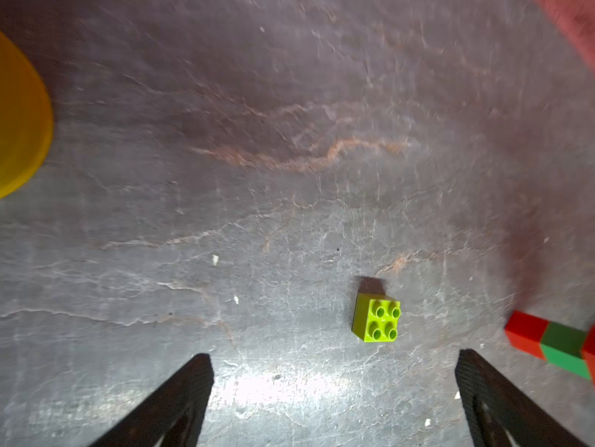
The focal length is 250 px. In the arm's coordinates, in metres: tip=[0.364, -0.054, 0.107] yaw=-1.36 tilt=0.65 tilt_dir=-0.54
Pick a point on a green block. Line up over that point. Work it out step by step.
Green block: at (378, 311)
Going straight down, the gripper lands at: (273, 296)
Error right in the picture: about 0.079 m
Error up in the picture: about -0.017 m
Picture right, in the arm's axes = (cos(yaw), sin(yaw)) = (cos(-1.36), sin(-1.36)) = (0.209, -0.978)
Picture up, in the arm's axes = (-sin(yaw), cos(yaw)) = (0.978, 0.209)
Move = error right * picture right + error up * picture up = 0.079 * (0.209, -0.978) + (-0.017) * (0.978, 0.209) = (0.000, -0.081) m
Target = tip + move = (0.364, -0.054) + (0.000, -0.081) = (0.364, -0.135) m
Length of the move = sqrt(0.000^2 + (-0.081)^2) = 0.081 m
Already lined up (within 0.02 m)? 0.081 >= 0.02, so no
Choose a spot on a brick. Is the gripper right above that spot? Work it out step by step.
Brick: at (524, 328)
Going straight down, the gripper lands at: (273, 296)
Error right in the picture: about 0.298 m
Error up in the picture: about -0.072 m
Picture right, in the arm's axes = (cos(yaw), sin(yaw)) = (cos(-1.36), sin(-1.36)) = (0.209, -0.978)
Picture up, in the arm's axes = (-sin(yaw), cos(yaw)) = (0.978, 0.209)
Move = error right * picture right + error up * picture up = 0.298 * (0.209, -0.978) + (-0.072) * (0.978, 0.209) = (-0.008, -0.306) m
Target = tip + move = (0.364, -0.054) + (-0.008, -0.306) = (0.356, -0.360) m
Length of the move = sqrt((-0.008)^2 + (-0.306)^2) = 0.306 m
Lined up (within 0.02 m)? 0.306 >= 0.02, so no
